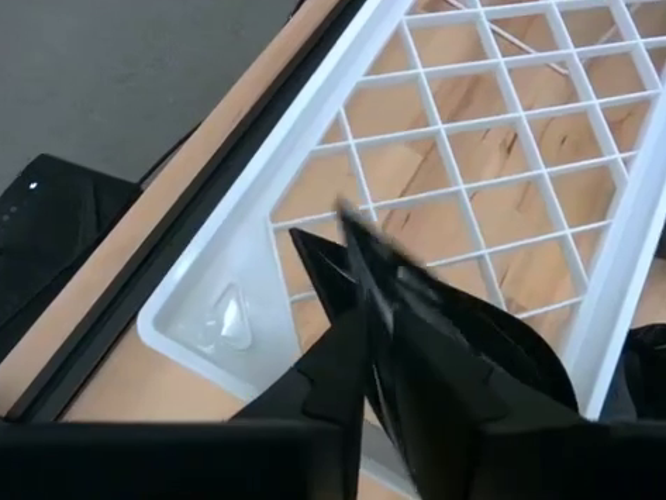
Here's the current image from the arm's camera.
- From where this photo was taken, how far away is the surface at x=140, y=89? I need it in cm.
- 120.8 cm.
- Which of the surface at x=396, y=311 and the surface at x=86, y=197 is at the front, depth-wise?
- The surface at x=396, y=311.
- Report the depth value at the surface at x=3, y=333. I need it in cm.
- 56.7 cm.
